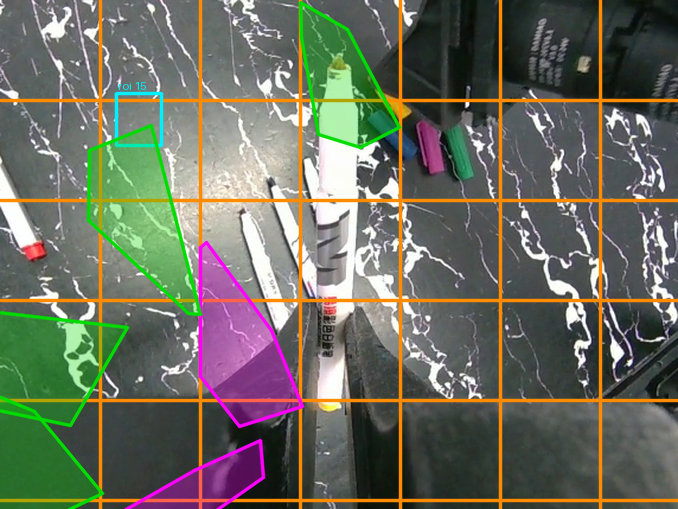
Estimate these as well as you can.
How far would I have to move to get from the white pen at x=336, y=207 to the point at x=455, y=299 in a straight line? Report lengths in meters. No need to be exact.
0.26
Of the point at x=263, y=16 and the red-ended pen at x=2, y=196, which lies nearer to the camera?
red-ended pen at x=2, y=196
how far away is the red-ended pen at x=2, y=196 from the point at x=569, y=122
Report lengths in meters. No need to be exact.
0.42
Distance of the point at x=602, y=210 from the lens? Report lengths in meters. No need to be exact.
0.41
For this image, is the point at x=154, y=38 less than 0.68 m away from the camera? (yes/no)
Yes
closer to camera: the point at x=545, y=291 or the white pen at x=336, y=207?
white pen at x=336, y=207
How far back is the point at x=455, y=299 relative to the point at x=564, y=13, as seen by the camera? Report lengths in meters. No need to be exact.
0.15
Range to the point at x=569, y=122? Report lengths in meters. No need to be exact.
0.40
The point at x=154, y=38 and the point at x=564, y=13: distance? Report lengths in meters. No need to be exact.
0.23
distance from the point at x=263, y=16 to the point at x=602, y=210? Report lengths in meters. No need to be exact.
0.33
